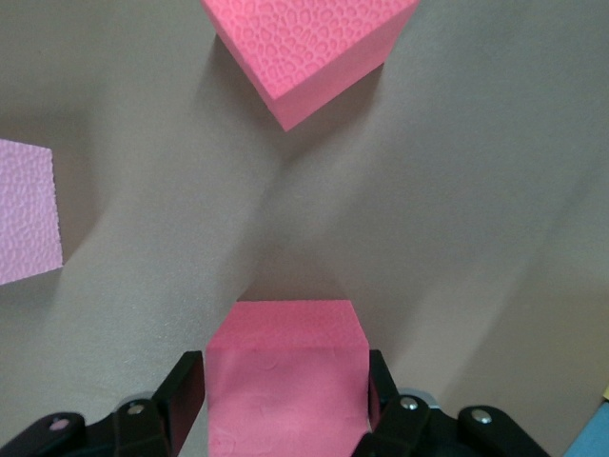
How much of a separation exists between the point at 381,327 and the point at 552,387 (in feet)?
0.325

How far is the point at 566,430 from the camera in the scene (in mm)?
199

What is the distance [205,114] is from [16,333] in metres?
0.153

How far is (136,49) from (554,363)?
268 mm

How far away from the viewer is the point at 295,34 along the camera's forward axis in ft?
0.393

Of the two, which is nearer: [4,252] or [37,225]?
[4,252]

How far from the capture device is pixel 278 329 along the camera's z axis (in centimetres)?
15.2

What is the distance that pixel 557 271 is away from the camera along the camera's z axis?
18.9cm

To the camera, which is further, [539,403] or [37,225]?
[539,403]

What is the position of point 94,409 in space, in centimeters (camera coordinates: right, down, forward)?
(-11.5, 9.7, 19.8)

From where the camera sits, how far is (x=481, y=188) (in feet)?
0.607

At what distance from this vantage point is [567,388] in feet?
0.645

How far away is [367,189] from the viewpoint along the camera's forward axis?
185mm

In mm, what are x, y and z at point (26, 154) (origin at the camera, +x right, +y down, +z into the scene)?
(-128, -34, 166)

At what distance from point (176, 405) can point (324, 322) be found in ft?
0.218

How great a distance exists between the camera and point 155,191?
0.607 feet

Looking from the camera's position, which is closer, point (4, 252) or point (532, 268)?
point (4, 252)

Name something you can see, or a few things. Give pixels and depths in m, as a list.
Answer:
- red foam cube (284, 377): 0.134 m
